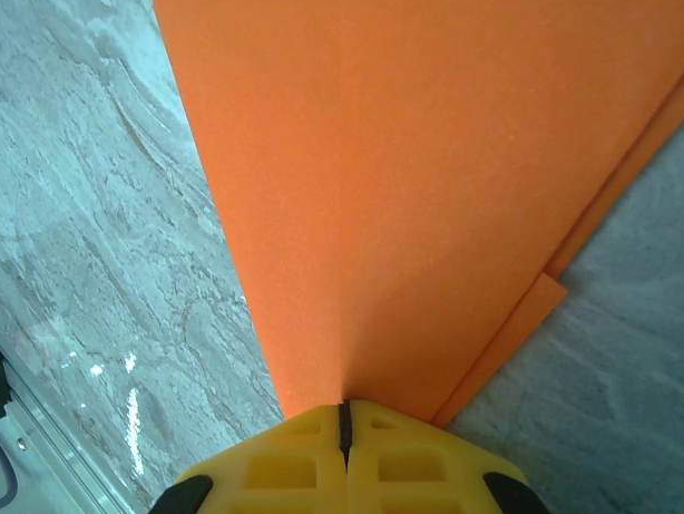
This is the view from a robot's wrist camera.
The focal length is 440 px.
the paper seen at (431,161) vs point (279,199) closest ... the paper seen at (431,161)
point (241,416) vs point (406,326) closest ... point (406,326)
point (103,463) vs point (203,64) closest ... point (203,64)
depth to point (341,153) ... 3 in
the paper seen at (431,161) / point (406,326) distance ... 1 in
depth at point (182,50) ... 4 in
